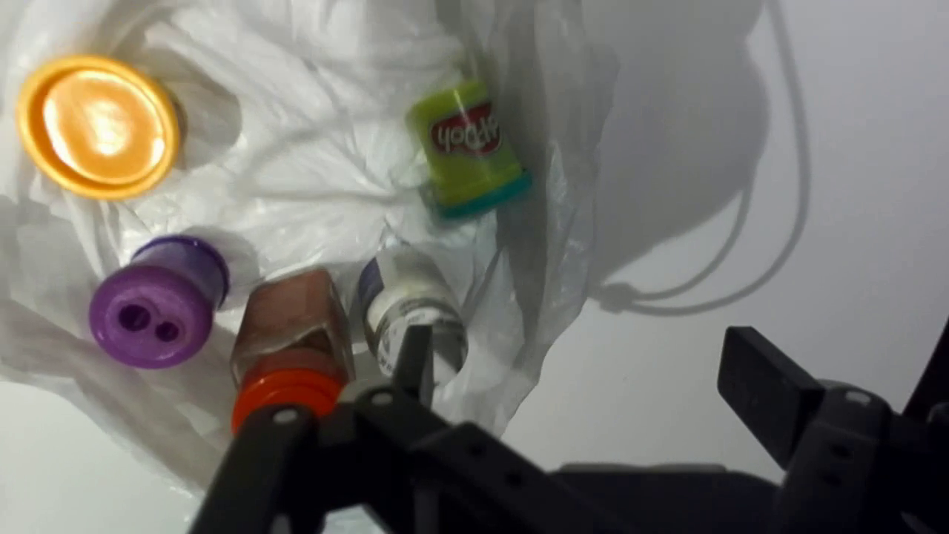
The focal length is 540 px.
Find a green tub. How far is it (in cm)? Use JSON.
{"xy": [468, 147], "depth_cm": 24.8}
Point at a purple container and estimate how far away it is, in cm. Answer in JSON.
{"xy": [152, 315], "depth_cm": 22.1}
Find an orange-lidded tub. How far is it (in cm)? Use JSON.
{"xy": [101, 127], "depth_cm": 20.0}
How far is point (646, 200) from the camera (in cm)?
33.7
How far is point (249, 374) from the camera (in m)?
0.20
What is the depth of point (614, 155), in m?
0.32
